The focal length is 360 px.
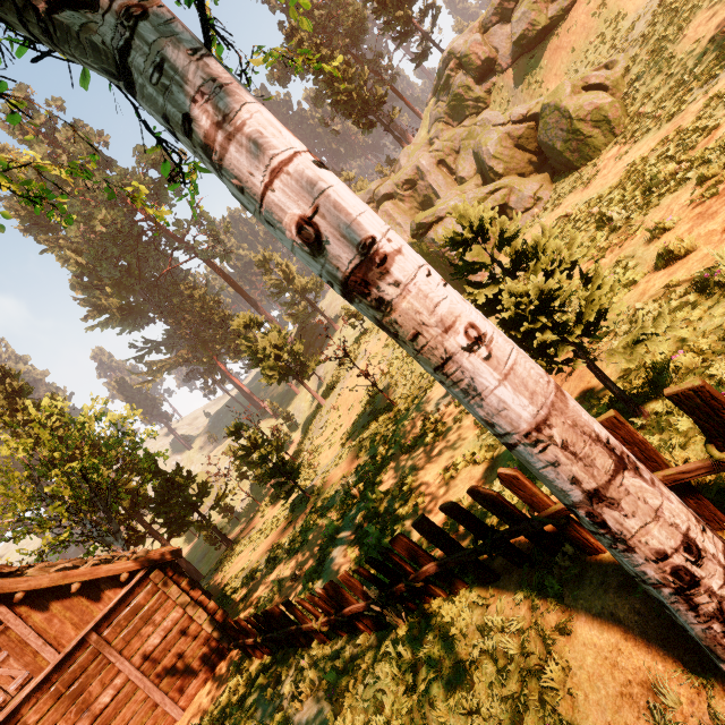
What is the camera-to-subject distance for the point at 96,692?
984cm

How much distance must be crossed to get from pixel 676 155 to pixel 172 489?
2937 centimetres

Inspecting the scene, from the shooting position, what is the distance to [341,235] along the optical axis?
206 centimetres

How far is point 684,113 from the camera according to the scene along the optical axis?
41.0ft

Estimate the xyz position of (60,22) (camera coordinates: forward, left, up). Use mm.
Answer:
(1985, 1653, 1864)

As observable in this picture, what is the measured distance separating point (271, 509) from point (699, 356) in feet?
82.2

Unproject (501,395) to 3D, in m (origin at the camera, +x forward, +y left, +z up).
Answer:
(2.21, -0.85, -0.20)

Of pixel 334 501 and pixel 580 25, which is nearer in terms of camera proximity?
pixel 334 501

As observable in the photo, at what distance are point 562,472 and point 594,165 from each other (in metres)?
19.7

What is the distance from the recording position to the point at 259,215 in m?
2.22

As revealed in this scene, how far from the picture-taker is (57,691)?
9539 millimetres

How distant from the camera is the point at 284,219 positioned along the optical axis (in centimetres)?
211

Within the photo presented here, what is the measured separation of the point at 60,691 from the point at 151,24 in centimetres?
1466

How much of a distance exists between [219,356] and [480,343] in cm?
6822

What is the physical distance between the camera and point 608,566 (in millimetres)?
3594

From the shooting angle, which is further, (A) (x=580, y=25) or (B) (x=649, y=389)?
(A) (x=580, y=25)

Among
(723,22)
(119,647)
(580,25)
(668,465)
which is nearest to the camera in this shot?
(668,465)

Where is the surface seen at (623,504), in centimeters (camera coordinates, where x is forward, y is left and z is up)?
(227, -164, -89)

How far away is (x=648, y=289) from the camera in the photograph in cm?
708

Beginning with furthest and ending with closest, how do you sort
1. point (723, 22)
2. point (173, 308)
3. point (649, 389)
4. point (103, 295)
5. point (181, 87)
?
point (103, 295)
point (173, 308)
point (723, 22)
point (649, 389)
point (181, 87)

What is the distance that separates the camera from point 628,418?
16.2ft

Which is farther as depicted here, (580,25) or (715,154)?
(580,25)

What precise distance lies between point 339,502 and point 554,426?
13.5 m
